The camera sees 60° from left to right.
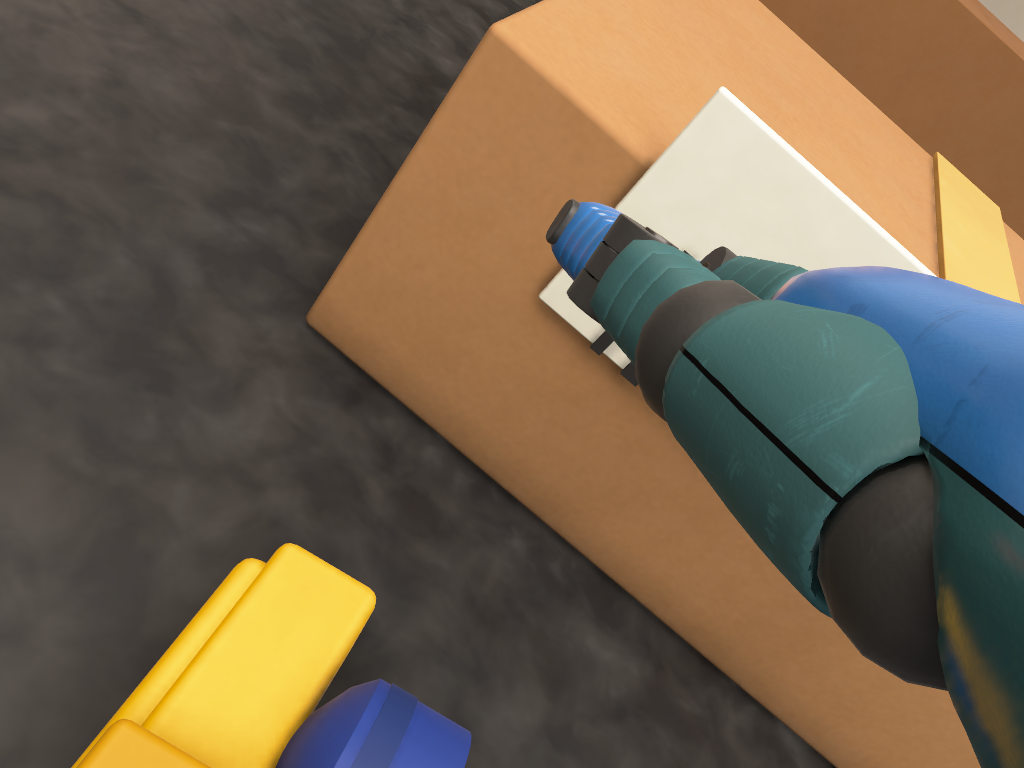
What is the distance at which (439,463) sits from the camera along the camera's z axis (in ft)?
2.125

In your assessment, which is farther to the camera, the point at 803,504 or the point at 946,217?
the point at 946,217

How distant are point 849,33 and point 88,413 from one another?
4.903ft

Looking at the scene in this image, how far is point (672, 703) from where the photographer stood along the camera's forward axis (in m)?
0.635

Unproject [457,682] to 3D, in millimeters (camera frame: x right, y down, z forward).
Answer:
(-34, 185, 546)

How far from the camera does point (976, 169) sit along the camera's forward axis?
1603mm

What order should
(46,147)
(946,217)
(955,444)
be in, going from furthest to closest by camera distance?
(946,217) → (46,147) → (955,444)

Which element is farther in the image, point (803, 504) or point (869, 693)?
point (869, 693)

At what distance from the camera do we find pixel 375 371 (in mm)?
652

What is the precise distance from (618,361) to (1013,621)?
0.500 meters

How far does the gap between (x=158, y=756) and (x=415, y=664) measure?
0.696 feet

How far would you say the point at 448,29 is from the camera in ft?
3.596

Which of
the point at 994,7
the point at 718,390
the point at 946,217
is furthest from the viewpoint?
the point at 994,7

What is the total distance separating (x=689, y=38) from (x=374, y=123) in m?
0.334

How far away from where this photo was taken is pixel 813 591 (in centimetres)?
9.1

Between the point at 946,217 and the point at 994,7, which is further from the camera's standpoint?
the point at 994,7

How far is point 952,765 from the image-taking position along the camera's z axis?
0.640m

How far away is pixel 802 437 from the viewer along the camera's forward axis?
0.090 meters

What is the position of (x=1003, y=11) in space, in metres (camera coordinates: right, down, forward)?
(1.668, -1.264, 2.994)

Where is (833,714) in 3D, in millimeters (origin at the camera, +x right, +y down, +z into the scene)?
(240, 246, 657)

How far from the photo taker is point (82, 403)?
517 mm

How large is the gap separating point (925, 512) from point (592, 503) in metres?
0.567

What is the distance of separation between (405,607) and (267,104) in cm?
48.3
